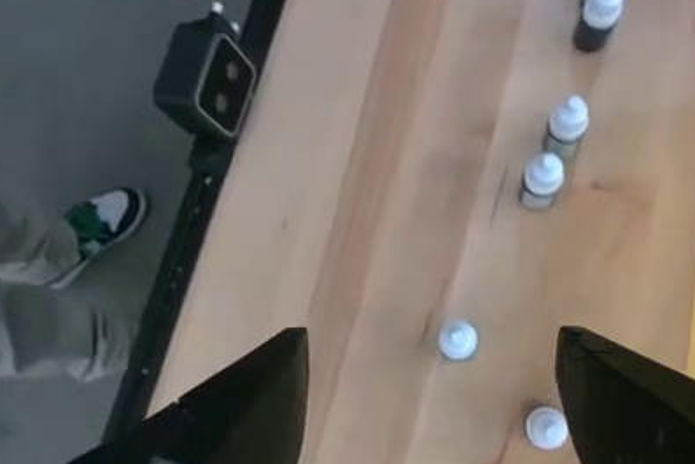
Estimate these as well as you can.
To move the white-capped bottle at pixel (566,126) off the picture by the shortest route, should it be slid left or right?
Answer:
right
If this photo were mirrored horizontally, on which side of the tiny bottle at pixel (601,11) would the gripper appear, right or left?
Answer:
right
